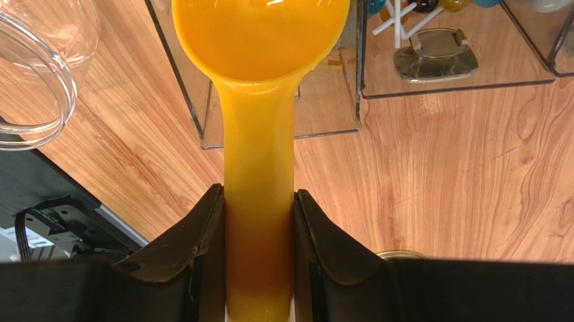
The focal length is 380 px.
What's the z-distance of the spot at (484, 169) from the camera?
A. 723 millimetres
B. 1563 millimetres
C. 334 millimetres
C
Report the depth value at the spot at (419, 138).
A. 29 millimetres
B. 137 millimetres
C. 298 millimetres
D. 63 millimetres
C
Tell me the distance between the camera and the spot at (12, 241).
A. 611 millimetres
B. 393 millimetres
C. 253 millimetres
B
